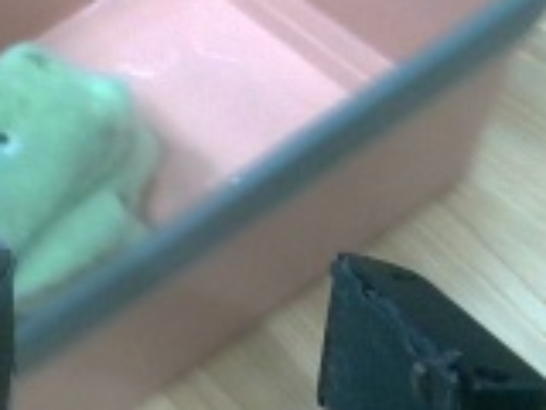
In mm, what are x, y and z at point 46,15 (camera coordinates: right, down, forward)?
(-101, -85, 326)

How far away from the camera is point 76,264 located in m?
0.224

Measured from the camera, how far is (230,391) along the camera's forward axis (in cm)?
23.3

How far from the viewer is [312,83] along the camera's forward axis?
0.303 m

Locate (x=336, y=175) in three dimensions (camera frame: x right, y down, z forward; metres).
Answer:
(0.015, -0.007, 0.204)

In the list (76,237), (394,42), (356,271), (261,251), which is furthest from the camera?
(394,42)

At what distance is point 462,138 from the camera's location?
0.815ft

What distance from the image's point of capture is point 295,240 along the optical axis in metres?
0.216

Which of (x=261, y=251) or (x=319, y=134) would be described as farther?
(x=261, y=251)

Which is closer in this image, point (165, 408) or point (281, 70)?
point (165, 408)

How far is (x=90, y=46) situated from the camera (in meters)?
0.323

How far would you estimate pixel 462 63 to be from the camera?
195mm

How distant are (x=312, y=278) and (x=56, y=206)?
86mm

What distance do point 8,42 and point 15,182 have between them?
0.120m

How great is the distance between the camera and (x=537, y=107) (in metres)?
0.292

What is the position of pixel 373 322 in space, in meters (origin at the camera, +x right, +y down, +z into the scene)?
(0.011, 0.014, 0.090)

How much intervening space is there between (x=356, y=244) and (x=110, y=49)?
5.60 inches

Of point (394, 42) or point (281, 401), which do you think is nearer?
point (281, 401)

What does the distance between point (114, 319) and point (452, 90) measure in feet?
0.365

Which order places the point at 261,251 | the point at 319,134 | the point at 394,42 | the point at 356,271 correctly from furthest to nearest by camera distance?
the point at 394,42, the point at 261,251, the point at 319,134, the point at 356,271

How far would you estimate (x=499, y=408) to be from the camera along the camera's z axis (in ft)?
0.241

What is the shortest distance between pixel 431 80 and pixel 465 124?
55 mm

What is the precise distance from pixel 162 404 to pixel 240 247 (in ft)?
0.226
